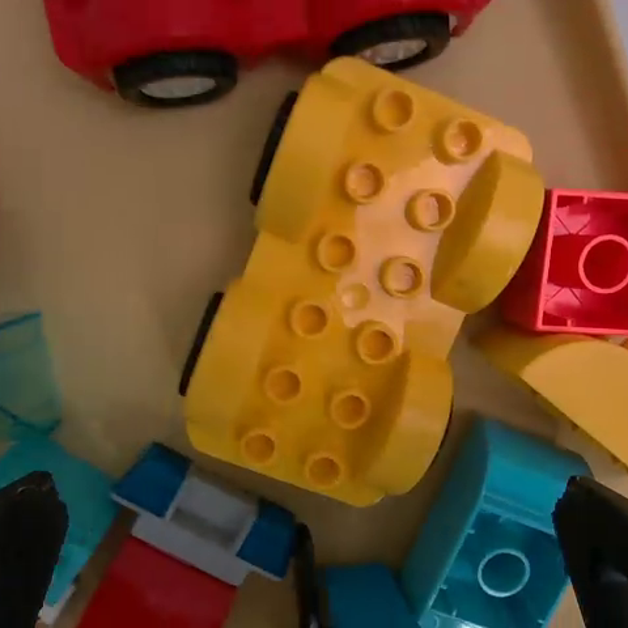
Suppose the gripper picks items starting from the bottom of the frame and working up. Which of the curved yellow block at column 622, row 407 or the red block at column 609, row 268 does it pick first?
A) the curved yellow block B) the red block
A
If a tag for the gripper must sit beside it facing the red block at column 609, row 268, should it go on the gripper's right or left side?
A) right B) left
A
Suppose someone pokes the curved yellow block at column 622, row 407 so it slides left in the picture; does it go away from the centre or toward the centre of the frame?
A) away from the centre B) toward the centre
B
